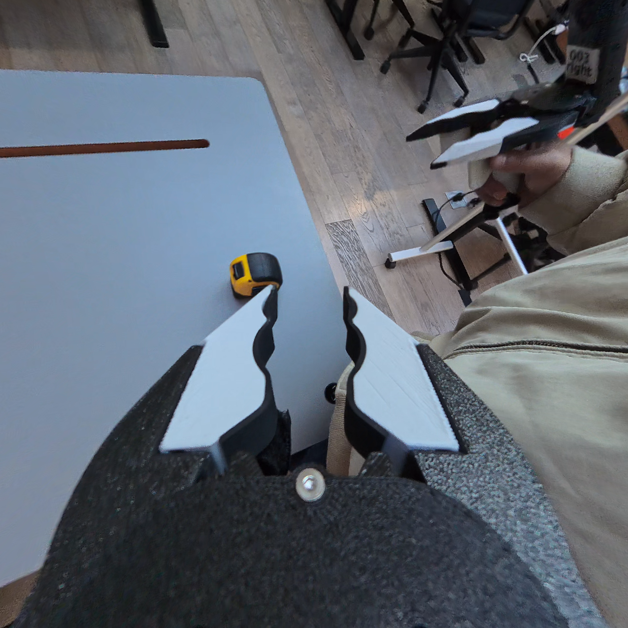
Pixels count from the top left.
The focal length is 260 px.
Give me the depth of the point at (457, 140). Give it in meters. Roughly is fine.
0.33 meters
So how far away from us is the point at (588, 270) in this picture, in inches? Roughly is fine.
10 inches
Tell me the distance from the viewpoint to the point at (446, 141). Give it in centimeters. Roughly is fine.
33 centimeters
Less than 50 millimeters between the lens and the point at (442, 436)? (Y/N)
N
